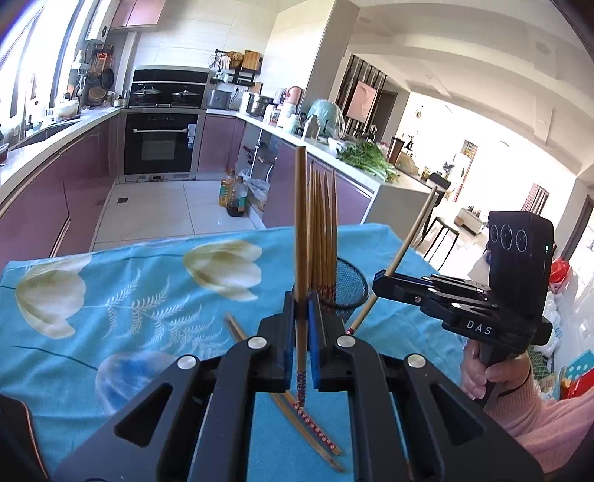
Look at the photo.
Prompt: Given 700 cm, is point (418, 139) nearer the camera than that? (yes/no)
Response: yes

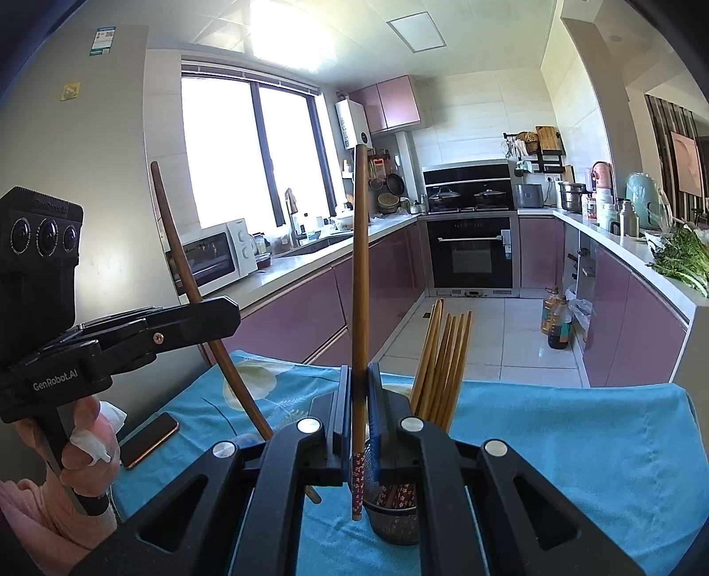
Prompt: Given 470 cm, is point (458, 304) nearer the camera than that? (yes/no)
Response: yes

